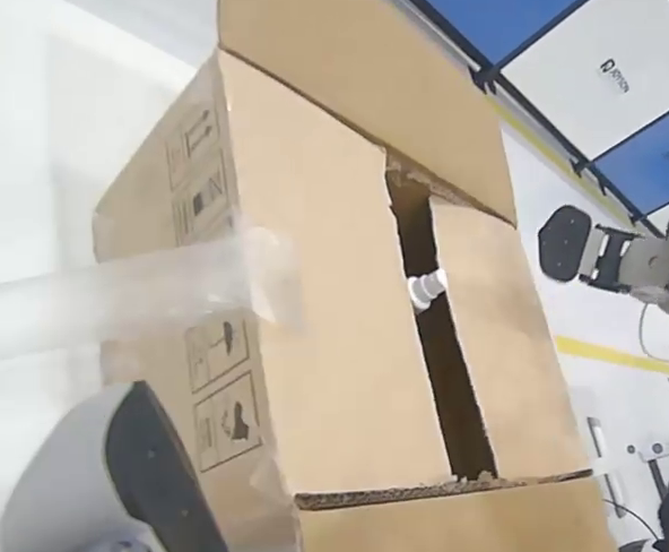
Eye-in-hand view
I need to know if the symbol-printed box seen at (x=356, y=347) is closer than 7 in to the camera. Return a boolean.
false
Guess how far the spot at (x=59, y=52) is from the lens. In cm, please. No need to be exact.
46 cm
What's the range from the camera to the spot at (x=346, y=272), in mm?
281 mm
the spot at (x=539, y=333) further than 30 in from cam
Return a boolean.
false
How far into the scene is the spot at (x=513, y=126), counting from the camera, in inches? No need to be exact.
140 in
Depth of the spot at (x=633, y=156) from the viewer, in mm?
4139 mm
